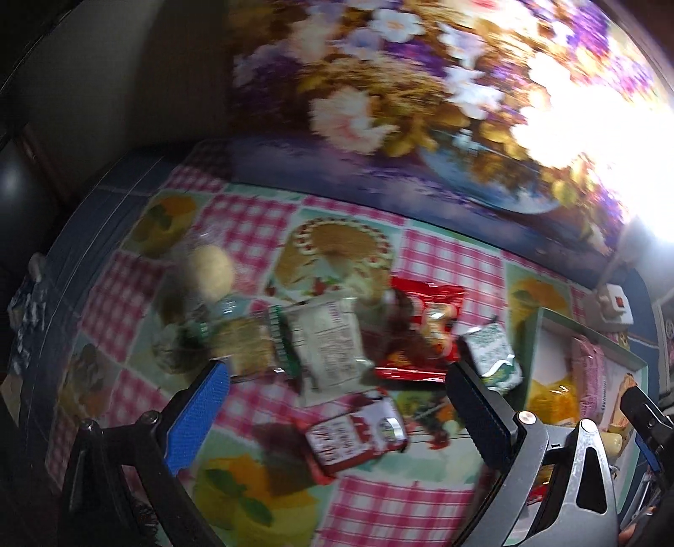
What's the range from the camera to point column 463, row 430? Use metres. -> 0.18 metres
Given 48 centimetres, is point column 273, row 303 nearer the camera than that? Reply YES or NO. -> YES
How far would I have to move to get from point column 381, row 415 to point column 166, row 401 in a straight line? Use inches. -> 8 inches
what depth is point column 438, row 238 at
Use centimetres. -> 27 centimetres
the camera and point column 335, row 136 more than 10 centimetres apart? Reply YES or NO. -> YES
